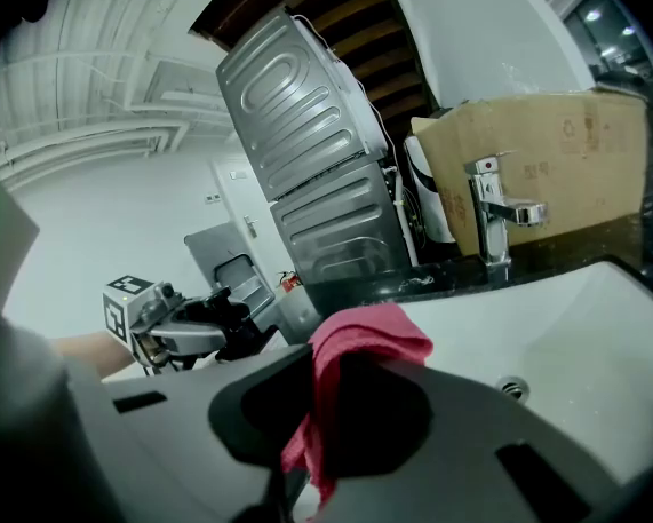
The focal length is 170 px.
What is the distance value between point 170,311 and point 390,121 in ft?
8.059

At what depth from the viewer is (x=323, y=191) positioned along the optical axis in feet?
2.009

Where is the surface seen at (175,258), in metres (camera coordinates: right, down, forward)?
(-1.569, -0.038, 1.461)

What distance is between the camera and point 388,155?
1.747 feet

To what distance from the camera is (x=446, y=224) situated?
96.7 cm

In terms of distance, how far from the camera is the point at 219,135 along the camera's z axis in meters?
1.974

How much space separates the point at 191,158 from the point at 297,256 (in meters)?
2.266

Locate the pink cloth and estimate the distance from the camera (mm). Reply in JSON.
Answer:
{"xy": [367, 337], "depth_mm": 89}

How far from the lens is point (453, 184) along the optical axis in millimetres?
369

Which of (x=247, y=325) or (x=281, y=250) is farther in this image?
(x=281, y=250)

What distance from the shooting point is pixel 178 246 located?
1511mm

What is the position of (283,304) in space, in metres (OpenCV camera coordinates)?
(-0.118, 0.118, 0.452)

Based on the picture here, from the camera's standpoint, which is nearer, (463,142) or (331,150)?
(463,142)

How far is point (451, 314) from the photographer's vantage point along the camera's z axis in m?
0.202

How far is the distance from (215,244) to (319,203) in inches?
63.54

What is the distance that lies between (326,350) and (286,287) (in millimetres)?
1108

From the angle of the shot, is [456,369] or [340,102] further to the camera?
[340,102]

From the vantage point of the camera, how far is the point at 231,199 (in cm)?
212.8
